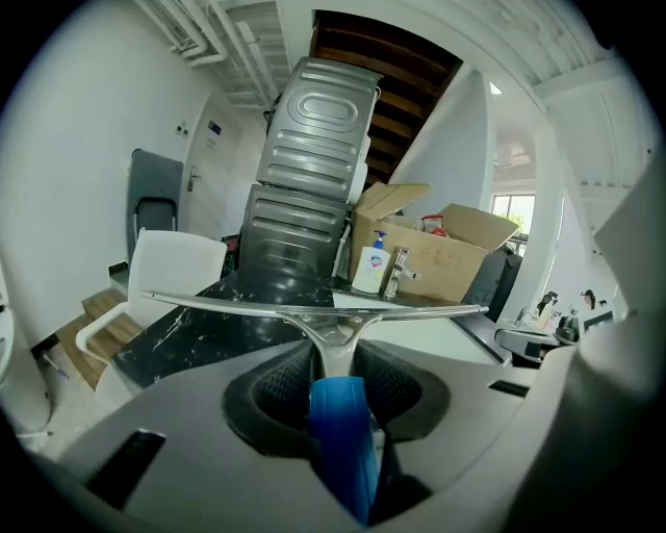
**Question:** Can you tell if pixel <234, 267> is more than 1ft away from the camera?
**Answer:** Yes

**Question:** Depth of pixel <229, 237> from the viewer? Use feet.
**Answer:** That's 8.7ft.

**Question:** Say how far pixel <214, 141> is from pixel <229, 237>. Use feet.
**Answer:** They're about 5.5ft apart.

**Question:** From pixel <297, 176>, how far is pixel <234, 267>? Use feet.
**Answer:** It's about 2.1ft.

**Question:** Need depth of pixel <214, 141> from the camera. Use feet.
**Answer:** I'd say 5.3ft.

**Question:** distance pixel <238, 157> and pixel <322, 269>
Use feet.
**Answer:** Around 9.7ft, point to point.

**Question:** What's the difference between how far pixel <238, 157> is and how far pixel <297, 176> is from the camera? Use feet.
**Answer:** Around 5.1ft, I think.

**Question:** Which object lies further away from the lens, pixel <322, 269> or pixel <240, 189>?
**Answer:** Pixel <240, 189> is further.

